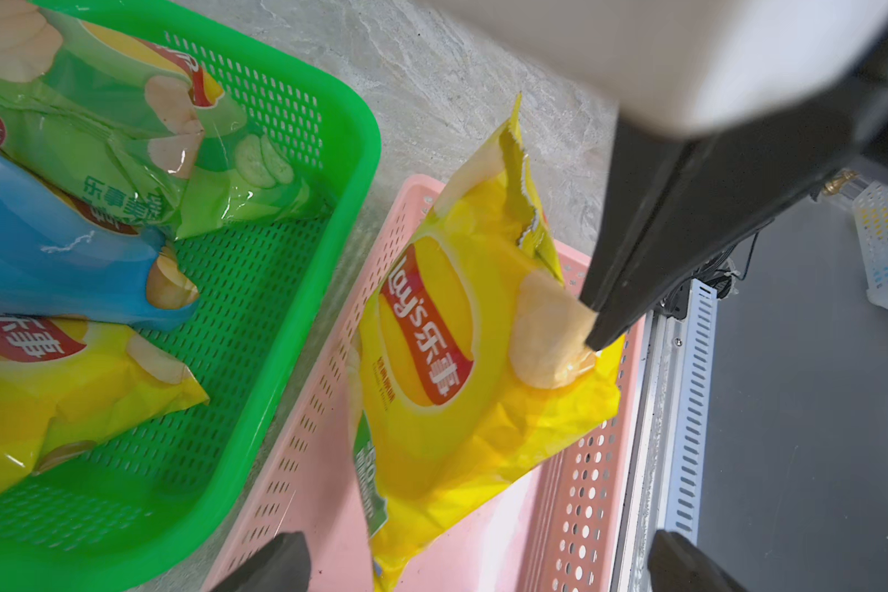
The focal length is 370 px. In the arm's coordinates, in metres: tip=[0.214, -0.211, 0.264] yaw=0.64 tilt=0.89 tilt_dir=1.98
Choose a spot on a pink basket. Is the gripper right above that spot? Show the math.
Pink basket: pixel (508, 583)
Going straight down, the gripper lands at: (443, 523)
Gap right in the picture ≈ 0.091 m
Gap up in the picture ≈ -0.057 m
Picture right, in the arm's axes = (cos(yaw), sin(yaw)) = (cos(0.64), sin(0.64)) = (0.802, 0.597)
Picture up, in the arm's axes = (-sin(yaw), cos(yaw)) = (-0.597, 0.802)
Move = gap right · picture right + gap up · picture up = 0.091 · (0.802, 0.597) + (-0.057) · (-0.597, 0.802) = (0.107, 0.009) m
Goal = tip + move = (0.214, -0.211) + (0.107, 0.009) = (0.321, -0.202) m
Distance to move = √(0.107² + 0.009²) = 0.107 m
Lined up (within 0.02 m)? 0.107 ≥ 0.02, so no
